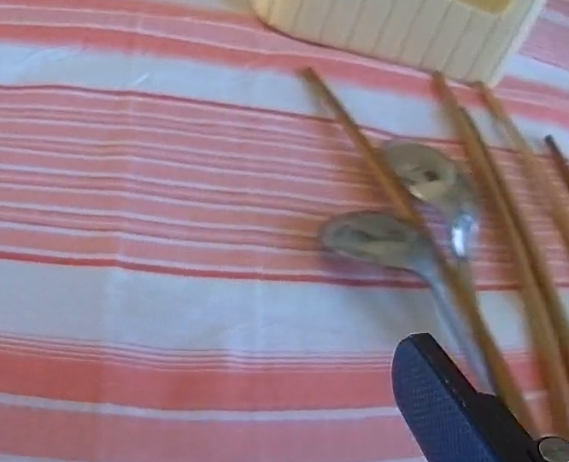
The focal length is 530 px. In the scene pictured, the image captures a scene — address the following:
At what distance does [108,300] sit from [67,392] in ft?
0.10

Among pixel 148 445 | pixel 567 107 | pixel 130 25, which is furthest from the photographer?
pixel 567 107

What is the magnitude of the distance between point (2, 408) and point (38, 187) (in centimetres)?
7.7

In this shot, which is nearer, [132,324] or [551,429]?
[132,324]

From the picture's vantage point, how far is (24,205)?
156 millimetres

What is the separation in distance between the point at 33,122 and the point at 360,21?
6.57 inches

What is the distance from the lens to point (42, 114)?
18.0 centimetres

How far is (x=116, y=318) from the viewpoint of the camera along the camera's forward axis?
14.4 centimetres

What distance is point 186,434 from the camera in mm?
131

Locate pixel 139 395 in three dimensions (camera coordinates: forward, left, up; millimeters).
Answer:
(133, 37, -45)

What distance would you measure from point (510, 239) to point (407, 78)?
103 millimetres

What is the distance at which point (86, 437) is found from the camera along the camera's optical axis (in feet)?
0.40

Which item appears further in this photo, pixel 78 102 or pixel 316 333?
pixel 78 102

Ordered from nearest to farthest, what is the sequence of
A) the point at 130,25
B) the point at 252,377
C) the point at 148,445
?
1. the point at 148,445
2. the point at 252,377
3. the point at 130,25

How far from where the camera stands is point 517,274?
0.671 ft

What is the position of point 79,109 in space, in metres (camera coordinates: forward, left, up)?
(0.187, 0.077, 0.046)

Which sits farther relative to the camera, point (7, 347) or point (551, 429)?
point (551, 429)

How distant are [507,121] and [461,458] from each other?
0.23 m

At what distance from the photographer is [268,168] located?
0.20 meters

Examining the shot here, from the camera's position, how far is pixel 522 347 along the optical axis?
184 millimetres

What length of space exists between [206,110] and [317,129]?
0.155 feet

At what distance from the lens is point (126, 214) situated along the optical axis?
0.17 meters

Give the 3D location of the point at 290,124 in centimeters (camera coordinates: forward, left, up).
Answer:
(21.7, -0.3, 4.4)
